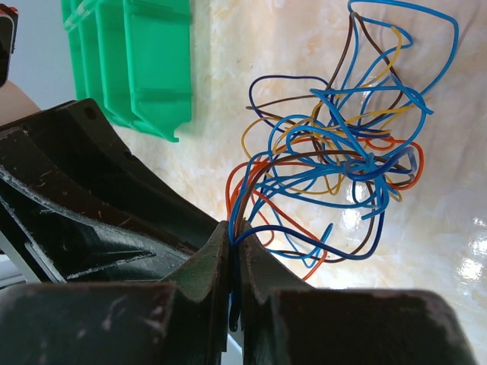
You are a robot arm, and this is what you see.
How far forward must the end effector still travel before its fingertips draw even with the green compartment tray at (129, 45)?
Answer: Around 240 millimetres forward.
how far sideways is the green compartment tray at (129, 45) from the tool tip
Answer: My estimate is 118 millimetres left.
